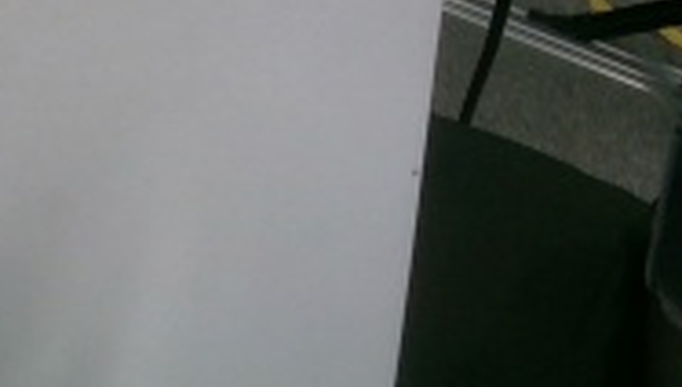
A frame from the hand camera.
(1) the depth at pixel column 224, row 38?
Solution: In this image, the depth of pixel column 224, row 38 is roughly 25.5cm.
(2) the depth at pixel column 286, row 242?
Solution: In this image, the depth of pixel column 286, row 242 is roughly 22.2cm.
(3) the depth at pixel column 348, row 370?
Solution: In this image, the depth of pixel column 348, row 370 is roughly 20.9cm.
(4) the depth at pixel column 578, row 206?
Solution: In this image, the depth of pixel column 578, row 206 is roughly 45.7cm.
(5) the depth at pixel column 523, row 315?
Solution: In this image, the depth of pixel column 523, row 315 is roughly 40.8cm.
(6) the depth at pixel column 184, row 282?
Solution: In this image, the depth of pixel column 184, row 282 is roughly 20.3cm.
(7) Guess how far pixel column 541, row 206 is from the lens.
Solution: Along the camera's viewing axis, pixel column 541, row 206 is 44.7cm out.
(8) dist pixel column 523, row 315 to pixel column 184, row 282?
Solution: Going straight from pixel column 523, row 315 to pixel column 184, row 282 covers 24.3cm.
